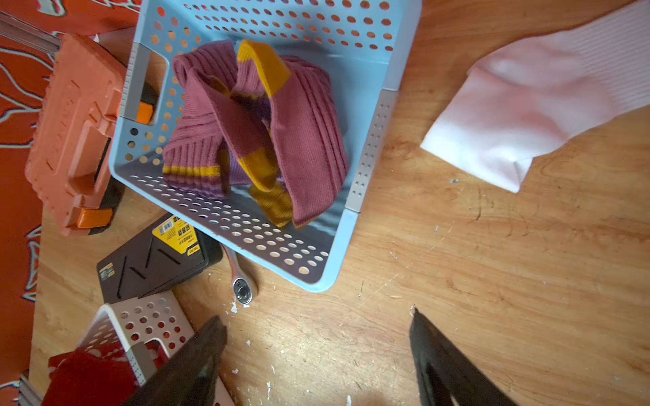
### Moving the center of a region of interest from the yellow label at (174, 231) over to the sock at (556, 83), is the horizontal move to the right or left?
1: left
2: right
2

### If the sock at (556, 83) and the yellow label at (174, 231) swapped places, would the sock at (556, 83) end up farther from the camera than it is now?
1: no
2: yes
2

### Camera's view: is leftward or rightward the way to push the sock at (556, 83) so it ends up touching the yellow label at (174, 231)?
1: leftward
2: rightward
1

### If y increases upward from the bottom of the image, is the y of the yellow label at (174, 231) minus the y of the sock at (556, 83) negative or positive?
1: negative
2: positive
1

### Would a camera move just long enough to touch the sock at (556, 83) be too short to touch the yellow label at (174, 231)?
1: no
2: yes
2

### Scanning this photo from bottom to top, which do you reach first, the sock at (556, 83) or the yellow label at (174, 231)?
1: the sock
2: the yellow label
2

